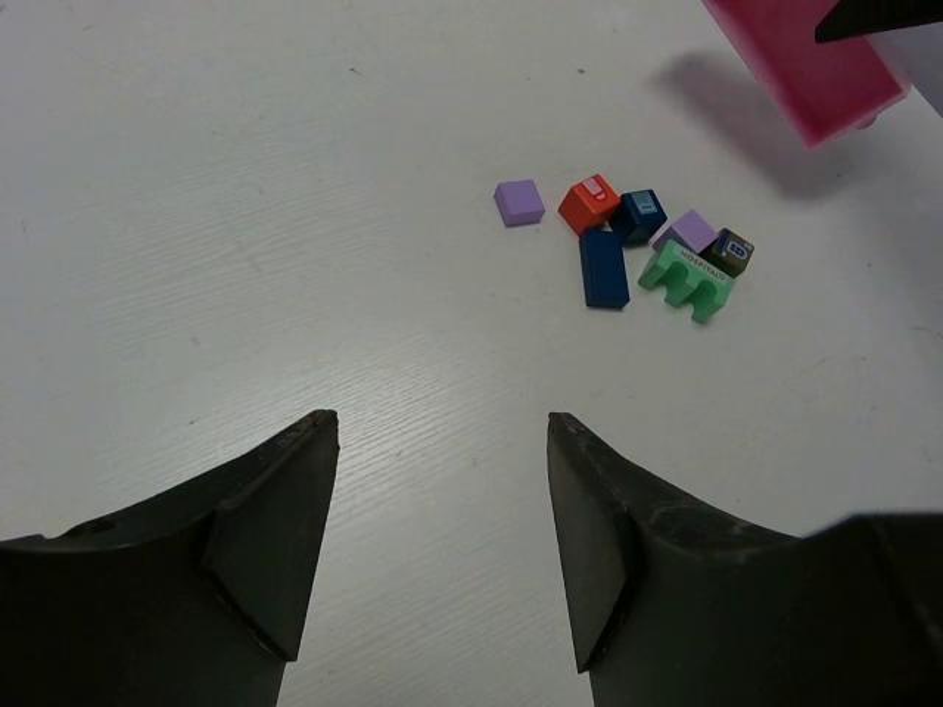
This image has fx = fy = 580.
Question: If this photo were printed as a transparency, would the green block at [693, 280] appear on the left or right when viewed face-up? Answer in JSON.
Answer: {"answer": "right"}

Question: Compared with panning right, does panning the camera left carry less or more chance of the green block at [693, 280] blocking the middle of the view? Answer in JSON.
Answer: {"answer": "less"}

